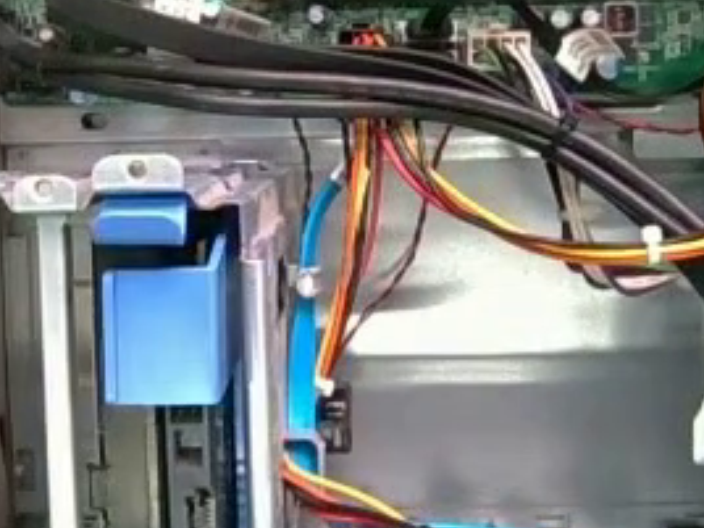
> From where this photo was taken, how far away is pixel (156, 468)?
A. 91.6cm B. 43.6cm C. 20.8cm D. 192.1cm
C
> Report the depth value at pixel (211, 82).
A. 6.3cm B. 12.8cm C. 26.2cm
C
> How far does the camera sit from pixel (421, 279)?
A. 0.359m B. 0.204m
A
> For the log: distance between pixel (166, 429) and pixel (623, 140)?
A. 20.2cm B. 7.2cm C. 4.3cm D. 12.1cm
A
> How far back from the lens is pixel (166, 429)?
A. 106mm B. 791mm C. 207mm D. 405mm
C
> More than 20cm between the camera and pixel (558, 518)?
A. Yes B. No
A
